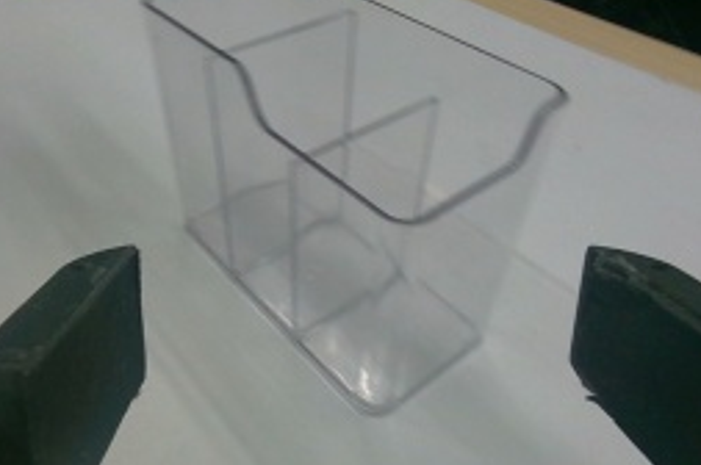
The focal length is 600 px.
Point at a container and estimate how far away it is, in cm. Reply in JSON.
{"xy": [356, 128], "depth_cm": 23.9}
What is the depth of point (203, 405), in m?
0.207
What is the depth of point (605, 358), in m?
0.089
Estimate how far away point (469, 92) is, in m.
0.187
